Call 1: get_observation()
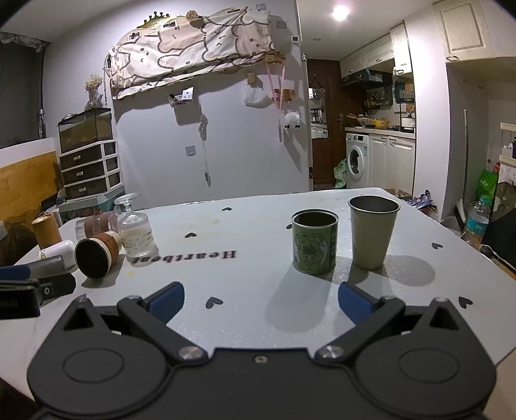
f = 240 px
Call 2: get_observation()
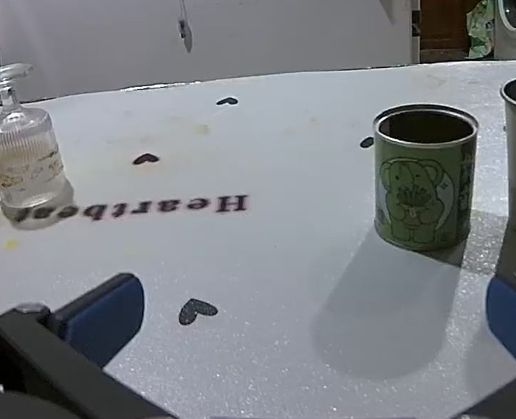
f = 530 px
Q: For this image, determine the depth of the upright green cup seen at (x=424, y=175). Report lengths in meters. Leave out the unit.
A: 0.328
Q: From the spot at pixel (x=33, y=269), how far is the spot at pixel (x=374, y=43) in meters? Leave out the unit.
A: 1.112
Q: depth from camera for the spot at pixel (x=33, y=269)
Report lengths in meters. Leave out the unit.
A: 0.387
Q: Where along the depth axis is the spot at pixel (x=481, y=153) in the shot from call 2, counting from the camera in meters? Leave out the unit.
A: 0.469
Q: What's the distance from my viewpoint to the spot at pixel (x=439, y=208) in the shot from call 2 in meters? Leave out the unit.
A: 0.338
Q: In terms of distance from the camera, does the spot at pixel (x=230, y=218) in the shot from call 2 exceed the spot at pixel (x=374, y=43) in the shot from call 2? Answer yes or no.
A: No
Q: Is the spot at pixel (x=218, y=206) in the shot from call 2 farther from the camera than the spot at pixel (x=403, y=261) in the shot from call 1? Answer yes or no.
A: Yes
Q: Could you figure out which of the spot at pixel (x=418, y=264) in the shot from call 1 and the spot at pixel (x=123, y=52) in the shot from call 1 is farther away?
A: spot at pixel (x=123, y=52) in the shot from call 1
